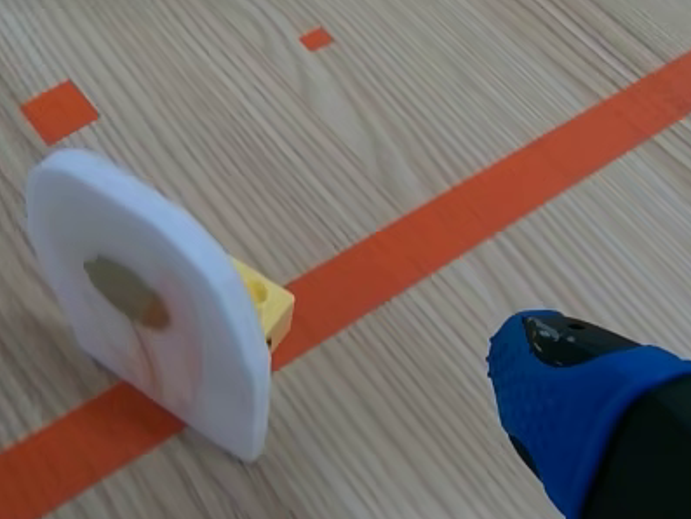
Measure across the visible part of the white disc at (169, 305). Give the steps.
Physical size ≈ 5.3 cm
Endpoints: (29, 207), (269, 376)
Apparent size = √((269 − 29)² + (376 − 207)²) = 294 px
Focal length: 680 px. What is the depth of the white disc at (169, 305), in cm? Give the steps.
Depth = focal length × physical size / apparent size = 680 × 5.3 / 294 = 12.3 cm
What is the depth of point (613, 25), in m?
0.245
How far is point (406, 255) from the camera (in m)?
0.199
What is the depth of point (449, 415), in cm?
17.8
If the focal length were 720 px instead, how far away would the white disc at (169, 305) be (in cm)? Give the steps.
Depth = focal length × physical size / apparent size = 720 × 5.3 / 294 = 13.0 cm
